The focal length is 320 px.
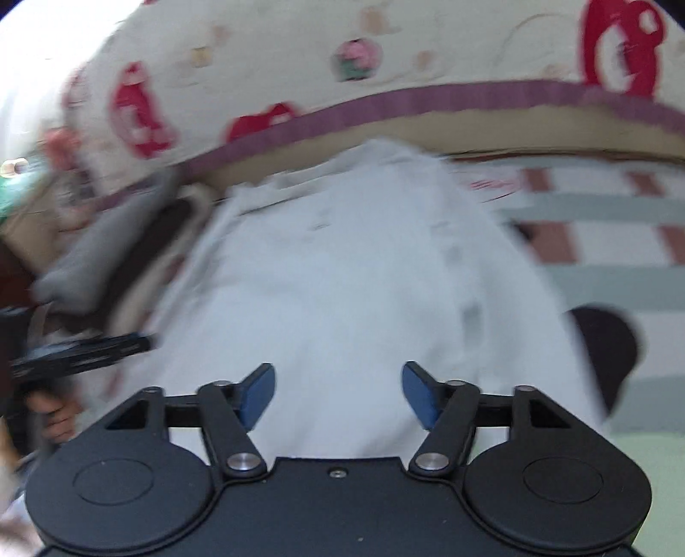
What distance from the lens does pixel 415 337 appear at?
263 millimetres

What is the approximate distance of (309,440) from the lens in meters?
0.246

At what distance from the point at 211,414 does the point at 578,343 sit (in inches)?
10.44

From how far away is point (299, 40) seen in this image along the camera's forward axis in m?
0.352

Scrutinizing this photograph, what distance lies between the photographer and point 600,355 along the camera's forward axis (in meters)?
0.193

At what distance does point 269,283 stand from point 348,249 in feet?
0.337

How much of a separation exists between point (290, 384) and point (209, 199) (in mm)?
526

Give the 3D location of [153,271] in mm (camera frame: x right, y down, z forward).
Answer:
(-339, -65, 525)

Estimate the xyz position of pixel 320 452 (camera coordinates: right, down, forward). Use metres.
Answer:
(-0.013, 0.116, 0.236)

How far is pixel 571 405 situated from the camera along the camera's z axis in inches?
7.11

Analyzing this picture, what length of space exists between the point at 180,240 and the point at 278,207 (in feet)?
0.730

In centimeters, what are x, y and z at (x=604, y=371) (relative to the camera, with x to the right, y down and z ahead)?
(21.3, 5.2, 18.4)

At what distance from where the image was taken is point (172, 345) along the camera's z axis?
405 mm

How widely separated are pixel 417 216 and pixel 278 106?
0.315 metres

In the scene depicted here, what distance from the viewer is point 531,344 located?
0.222 metres

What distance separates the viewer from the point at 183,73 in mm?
422

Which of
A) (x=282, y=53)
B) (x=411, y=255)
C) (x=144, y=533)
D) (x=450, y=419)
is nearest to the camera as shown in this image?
(x=144, y=533)

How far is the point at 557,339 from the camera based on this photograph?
0.215 m

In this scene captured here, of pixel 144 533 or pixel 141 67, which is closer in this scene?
pixel 144 533

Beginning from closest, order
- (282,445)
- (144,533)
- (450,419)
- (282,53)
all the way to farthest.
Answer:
(144,533) < (450,419) < (282,445) < (282,53)

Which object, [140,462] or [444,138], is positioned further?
[444,138]

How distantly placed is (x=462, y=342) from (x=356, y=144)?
386 millimetres
